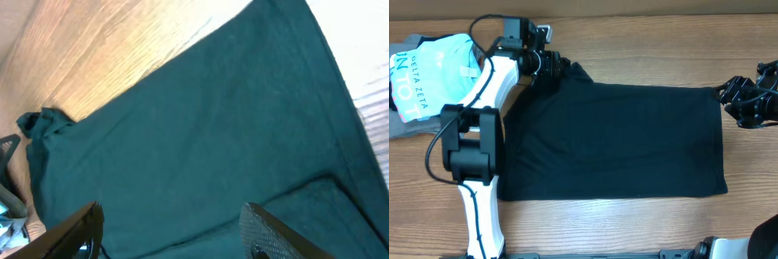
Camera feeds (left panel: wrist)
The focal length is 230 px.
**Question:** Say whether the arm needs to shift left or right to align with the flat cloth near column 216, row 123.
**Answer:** right

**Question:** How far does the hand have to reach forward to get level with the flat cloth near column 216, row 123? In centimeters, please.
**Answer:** 18.0

